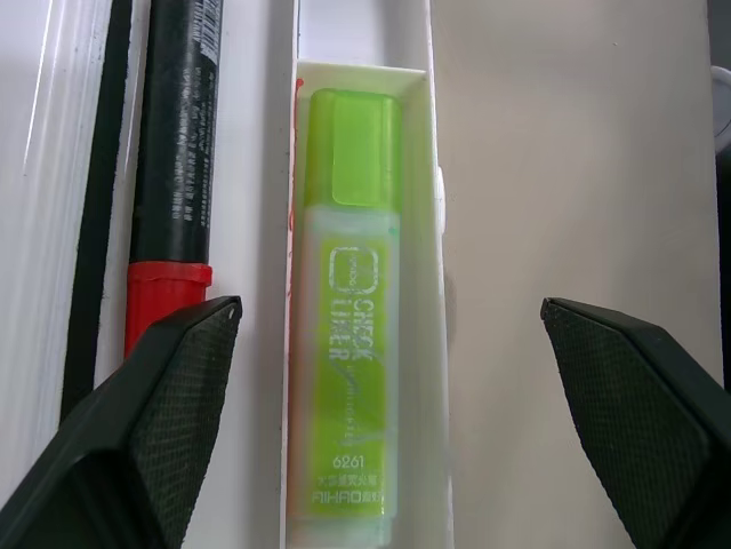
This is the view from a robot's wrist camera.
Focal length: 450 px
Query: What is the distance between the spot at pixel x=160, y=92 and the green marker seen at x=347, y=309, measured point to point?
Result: 71 millimeters.
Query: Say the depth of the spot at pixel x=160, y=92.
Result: 110 millimeters.
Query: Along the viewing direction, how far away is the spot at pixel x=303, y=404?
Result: 111 millimeters.
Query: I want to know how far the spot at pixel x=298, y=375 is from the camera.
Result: 113 millimeters.
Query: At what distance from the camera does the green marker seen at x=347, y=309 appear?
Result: 115 millimeters.
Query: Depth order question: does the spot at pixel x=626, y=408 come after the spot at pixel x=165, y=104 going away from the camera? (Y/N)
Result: N.
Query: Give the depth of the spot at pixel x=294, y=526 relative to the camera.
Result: 108 millimeters.
